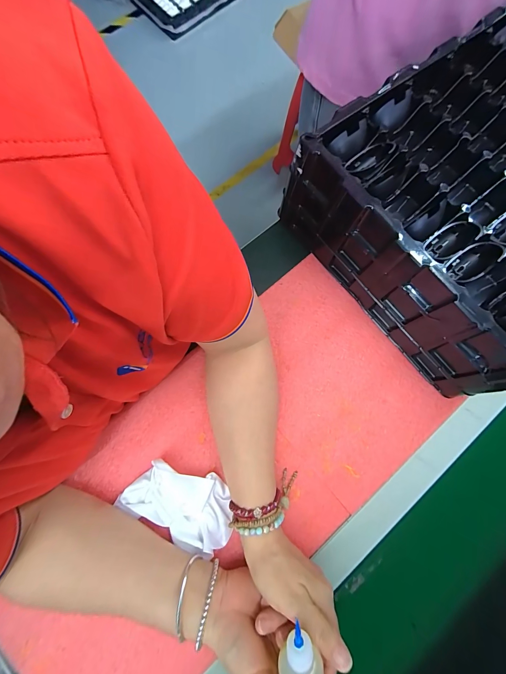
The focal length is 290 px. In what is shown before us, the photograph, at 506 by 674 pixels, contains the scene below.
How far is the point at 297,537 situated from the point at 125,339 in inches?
11.36

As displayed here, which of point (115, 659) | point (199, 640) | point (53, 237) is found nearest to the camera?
point (53, 237)

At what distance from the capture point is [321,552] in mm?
313

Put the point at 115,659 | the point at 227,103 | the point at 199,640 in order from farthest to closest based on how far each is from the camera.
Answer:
the point at 227,103 → the point at 115,659 → the point at 199,640

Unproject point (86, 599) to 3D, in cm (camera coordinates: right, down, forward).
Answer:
(-14.9, 23.7, 26.3)

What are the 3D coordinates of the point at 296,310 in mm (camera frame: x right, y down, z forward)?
(59, -35, 382)

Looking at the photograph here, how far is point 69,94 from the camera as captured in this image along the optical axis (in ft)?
0.319

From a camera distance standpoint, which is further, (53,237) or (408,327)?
(408,327)

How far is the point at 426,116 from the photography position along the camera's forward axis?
0.339m

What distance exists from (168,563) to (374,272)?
0.368m

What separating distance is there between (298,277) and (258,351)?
0.466 feet

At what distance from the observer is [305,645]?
21.7 cm

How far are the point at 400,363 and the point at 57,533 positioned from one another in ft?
1.354

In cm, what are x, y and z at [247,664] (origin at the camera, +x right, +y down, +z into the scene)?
(-0.3, 26.9, 23.8)

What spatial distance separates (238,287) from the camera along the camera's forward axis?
0.757 ft

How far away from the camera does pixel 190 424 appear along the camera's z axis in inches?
13.81

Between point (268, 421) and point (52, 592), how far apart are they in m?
0.244

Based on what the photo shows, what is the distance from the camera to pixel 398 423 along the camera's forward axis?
0.351 meters

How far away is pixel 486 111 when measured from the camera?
0.345 meters

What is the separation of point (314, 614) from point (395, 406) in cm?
22.4

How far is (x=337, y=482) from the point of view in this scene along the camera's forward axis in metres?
0.336

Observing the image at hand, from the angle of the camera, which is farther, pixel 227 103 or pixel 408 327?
pixel 227 103

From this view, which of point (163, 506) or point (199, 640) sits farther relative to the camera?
point (163, 506)
